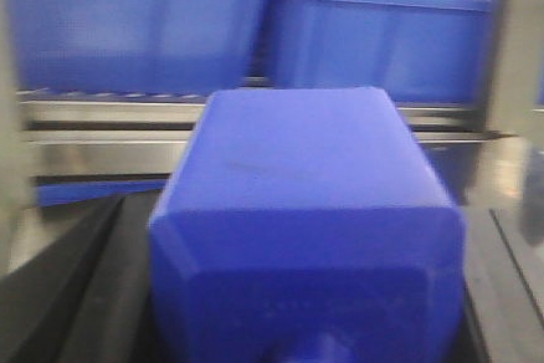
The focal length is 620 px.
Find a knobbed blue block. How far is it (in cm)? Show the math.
Location: (306, 265)
Edges: (150, 262), (462, 262)
Size in the image = 462 - 150 = 312 px
True size: about 4.1 cm
Depth = focal length * true size / size in the image = 620 * 4.1 / 312 = 8.1 cm
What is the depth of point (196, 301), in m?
0.079
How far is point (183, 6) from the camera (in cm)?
73.9
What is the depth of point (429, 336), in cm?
8.3
